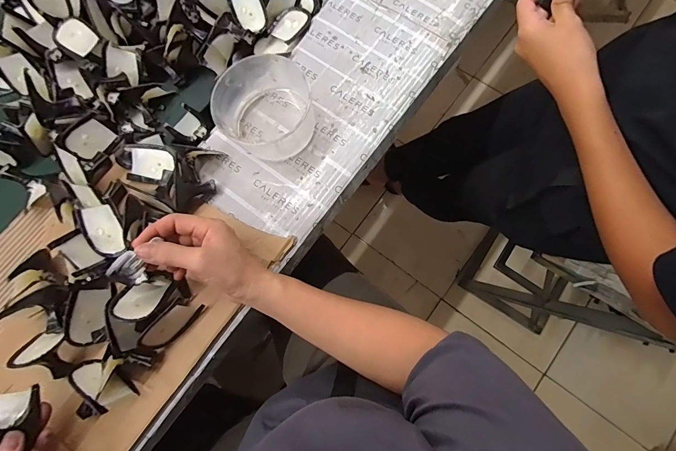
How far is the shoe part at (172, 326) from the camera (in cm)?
39.4
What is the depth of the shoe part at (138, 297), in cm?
38.8
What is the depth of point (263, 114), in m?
0.414
